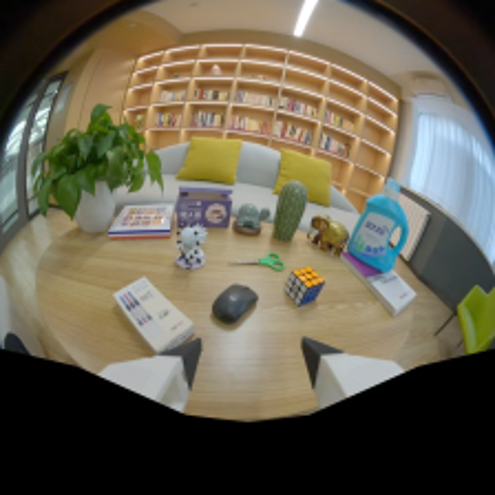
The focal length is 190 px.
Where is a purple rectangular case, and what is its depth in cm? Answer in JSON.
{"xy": [204, 206], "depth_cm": 53.5}
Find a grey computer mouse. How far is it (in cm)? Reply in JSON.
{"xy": [235, 301], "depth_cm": 31.0}
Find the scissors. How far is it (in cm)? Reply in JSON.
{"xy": [264, 261], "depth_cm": 46.8}
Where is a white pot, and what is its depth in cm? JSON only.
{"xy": [96, 208], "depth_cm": 39.7}
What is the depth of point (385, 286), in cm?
43.0
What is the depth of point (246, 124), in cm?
204.9
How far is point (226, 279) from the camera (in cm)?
40.2
